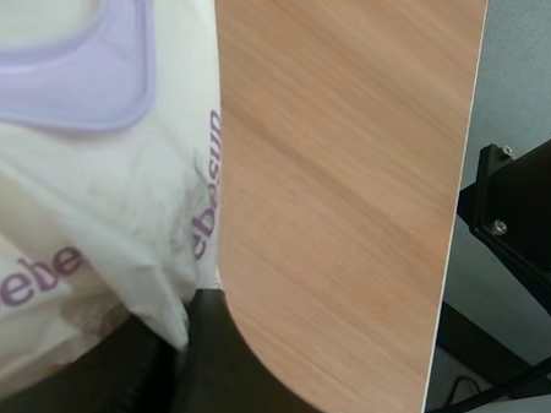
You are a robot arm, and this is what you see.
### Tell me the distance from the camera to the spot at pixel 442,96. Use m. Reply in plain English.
About 0.314 m from the camera.

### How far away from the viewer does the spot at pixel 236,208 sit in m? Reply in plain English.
0.188 m from the camera.

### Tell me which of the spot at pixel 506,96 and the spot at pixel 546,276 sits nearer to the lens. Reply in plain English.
Going with the spot at pixel 546,276.

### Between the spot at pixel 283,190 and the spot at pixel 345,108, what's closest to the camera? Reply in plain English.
The spot at pixel 283,190 is nearer the lens.

